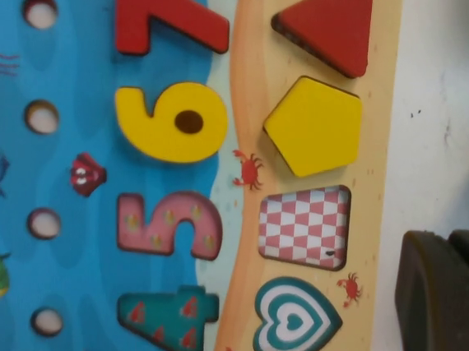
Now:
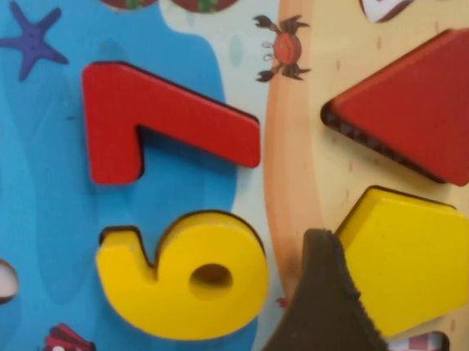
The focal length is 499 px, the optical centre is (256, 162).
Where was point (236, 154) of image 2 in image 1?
[212, 41]
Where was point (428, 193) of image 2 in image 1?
[340, 84]
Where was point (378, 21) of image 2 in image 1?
out of view
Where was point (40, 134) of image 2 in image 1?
[84, 17]
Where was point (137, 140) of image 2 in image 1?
[147, 26]
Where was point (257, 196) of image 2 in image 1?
[225, 75]
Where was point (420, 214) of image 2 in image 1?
[331, 94]
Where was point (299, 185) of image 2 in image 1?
[254, 70]
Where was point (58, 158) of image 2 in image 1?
[94, 35]
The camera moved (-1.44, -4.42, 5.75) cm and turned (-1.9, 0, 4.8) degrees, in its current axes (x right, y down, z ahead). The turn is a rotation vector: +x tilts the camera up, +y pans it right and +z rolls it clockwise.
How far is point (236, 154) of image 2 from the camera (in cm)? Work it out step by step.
Match in image 1: (212, 41)
Lens distortion: small
Corrected for the turn = (212, 41) rotated by (1.9, 0, -4.8) degrees = (201, 28)
Disparity in y = 28 - 154 = -126 px
Pixels from centre = 28 - 162 = -134 px
Depth = (focal length * move down - pixels from centre * move ahead) / disparity = (499 * (-4.42) - (-134) * 5.75) / (-126) = (-2205.58 - (-770.5)) / (-126) = -1435.08 / (-126) = 11.4 cm
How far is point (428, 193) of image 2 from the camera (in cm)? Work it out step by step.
Match in image 1: (340, 84)
Lens distortion: small
Corrected for the turn = (340, 84) rotated by (1.9, 0, -4.8) degrees = (333, 60)
Disparity in y = 60 - 193 = -133 px
Pixels from centre = 60 - 162 = -102 px
Depth = (focal length * move down - pixels from centre * move ahead) / disparity = (499 * (-4.42) - (-102) * 5.75) / (-133) = (-2205.58 - (-586.5)) / (-133) = -1619.08 / (-133) = 12.2 cm
